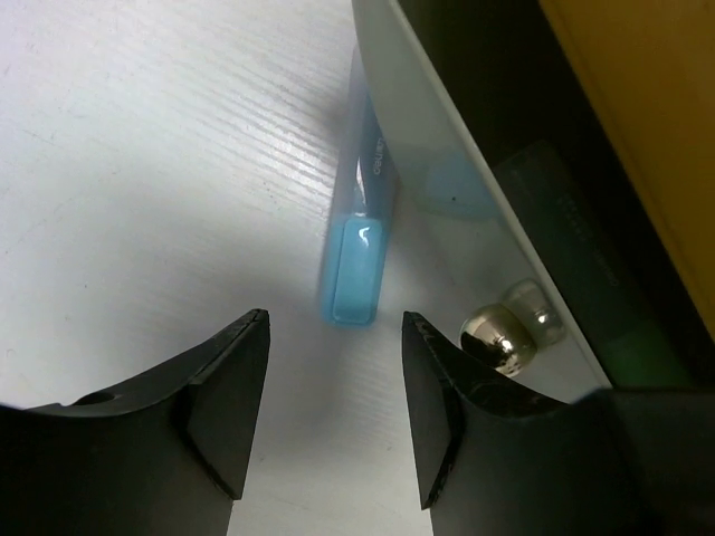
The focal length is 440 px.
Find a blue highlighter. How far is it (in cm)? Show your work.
Position in the image: (365, 181)
Endpoints: (335, 185), (395, 194)
Apparent size = √((395 − 335)² + (194 − 185)²) = 61 px
Actual size ≈ 2.4 cm
Depth = focal length × actual size ÷ apparent size = 440 × 2.4 ÷ 61 = 17.3 cm
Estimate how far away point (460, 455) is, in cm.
6.7
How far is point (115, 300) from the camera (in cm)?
17.7
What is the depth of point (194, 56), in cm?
16.8
